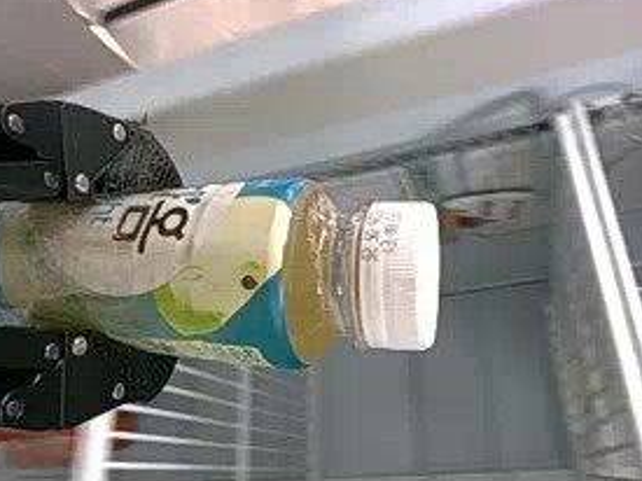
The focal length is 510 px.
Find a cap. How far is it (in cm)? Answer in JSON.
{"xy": [400, 276], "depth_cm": 12.7}
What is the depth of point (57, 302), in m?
0.148
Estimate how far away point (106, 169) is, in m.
0.150
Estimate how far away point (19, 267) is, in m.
0.152
